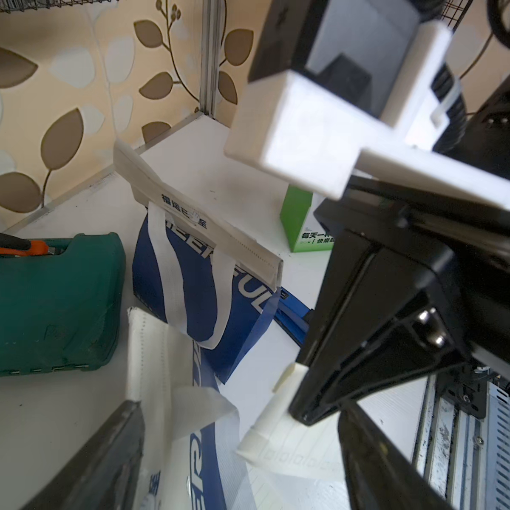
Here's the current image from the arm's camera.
How far left or right should I steer the arm to line up with the bag at column 195, row 282?
Left 53 mm
Along the tool's pointing axis, how far past the tip is the bag at column 195, row 282?
222 mm
